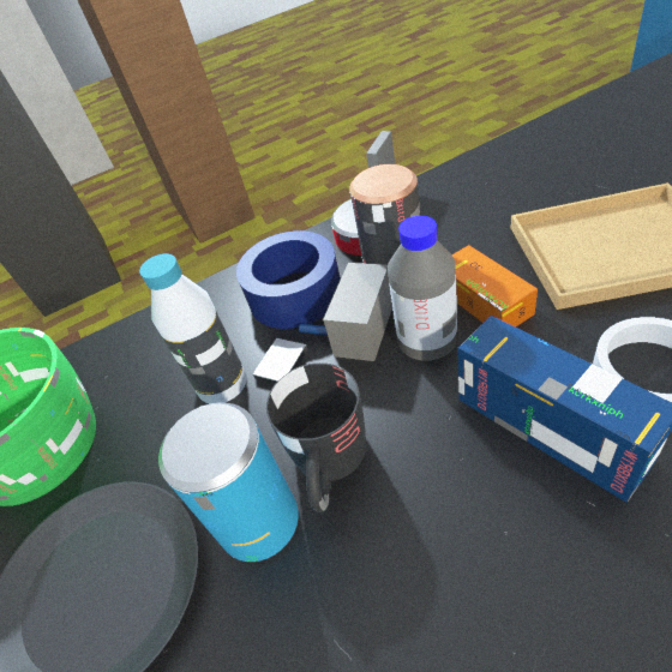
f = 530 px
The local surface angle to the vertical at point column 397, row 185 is 89 degrees.
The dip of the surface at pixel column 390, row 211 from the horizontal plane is 90 degrees.
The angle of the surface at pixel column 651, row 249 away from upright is 90 degrees.
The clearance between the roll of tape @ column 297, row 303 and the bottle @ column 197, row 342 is 2.3 inches.
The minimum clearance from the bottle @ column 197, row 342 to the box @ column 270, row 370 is 0.4 inches.
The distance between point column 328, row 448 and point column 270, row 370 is 5.9 inches.
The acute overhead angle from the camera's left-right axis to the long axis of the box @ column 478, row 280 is 58 degrees.
